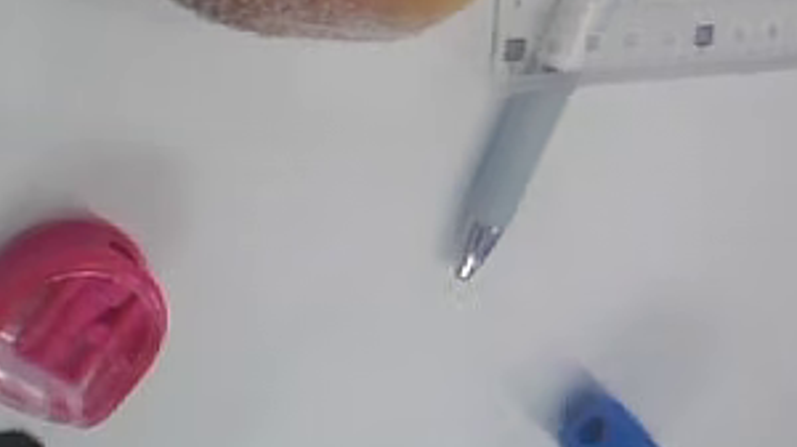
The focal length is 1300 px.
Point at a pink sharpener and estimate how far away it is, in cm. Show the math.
Pixel: (59, 331)
Opposite edges: (0, 400), (131, 243)
Size in pixels = √((131 − 0)² + (400 − 243)²) = 204 px
Actual size ≈ 4.0 cm
Distance from the camera = focal length × actual size ÷ size in pixels = 1300 × 4.0 ÷ 204 = 25.5 cm
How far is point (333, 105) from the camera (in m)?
0.284
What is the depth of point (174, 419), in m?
0.300
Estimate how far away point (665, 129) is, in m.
0.324
